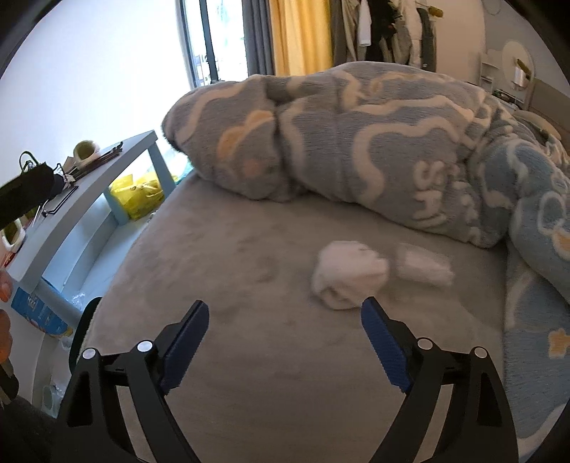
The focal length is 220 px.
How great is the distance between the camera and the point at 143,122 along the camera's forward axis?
115.1 centimetres

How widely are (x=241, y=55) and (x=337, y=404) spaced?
2.42 m

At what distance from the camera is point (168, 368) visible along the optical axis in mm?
62

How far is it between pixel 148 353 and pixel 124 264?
0.690 ft

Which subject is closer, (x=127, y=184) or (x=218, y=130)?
(x=218, y=130)

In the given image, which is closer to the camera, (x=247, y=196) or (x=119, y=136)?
(x=247, y=196)

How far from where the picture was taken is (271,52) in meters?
1.23

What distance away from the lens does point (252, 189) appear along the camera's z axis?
10.26 inches

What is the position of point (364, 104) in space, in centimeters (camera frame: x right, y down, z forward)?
(9.6, -16.4, 21.4)

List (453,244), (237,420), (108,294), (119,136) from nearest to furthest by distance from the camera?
(237,420)
(108,294)
(453,244)
(119,136)

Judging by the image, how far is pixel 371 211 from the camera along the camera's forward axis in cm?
25.5

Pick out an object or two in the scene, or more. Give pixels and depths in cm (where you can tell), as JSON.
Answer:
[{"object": "larger tissue", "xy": [347, 274], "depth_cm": 14.6}, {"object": "grey bed sheet", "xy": [249, 356], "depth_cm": 14.2}, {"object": "light blue table", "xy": [93, 189]}, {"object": "smaller tissue", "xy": [424, 265], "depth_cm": 16.7}]

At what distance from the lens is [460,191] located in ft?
0.65

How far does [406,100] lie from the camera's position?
199 millimetres

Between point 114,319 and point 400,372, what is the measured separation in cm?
23.5

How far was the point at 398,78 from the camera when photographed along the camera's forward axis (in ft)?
0.69

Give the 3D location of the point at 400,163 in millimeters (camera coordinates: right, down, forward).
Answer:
(119, -79, 191)

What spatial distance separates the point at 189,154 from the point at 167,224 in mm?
95
